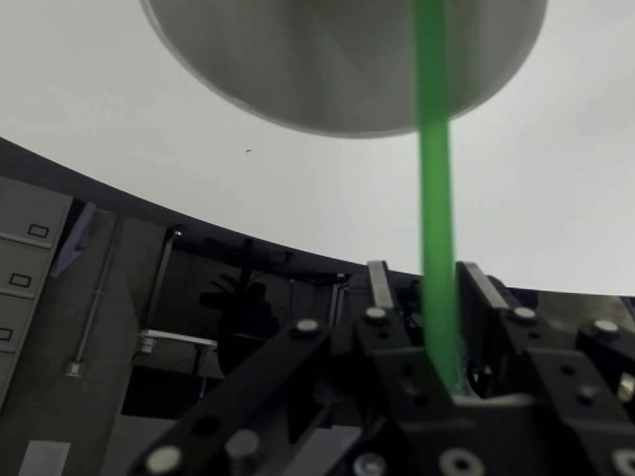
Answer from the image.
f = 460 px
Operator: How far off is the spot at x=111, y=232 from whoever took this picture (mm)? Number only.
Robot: 3275
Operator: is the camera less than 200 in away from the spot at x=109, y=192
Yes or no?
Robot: yes
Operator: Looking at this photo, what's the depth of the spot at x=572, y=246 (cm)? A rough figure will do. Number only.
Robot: 48
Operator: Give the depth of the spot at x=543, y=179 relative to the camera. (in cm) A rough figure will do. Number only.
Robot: 36
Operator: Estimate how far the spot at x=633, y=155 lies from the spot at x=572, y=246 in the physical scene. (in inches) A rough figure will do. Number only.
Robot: 7
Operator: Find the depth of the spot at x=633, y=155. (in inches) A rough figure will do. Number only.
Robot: 12
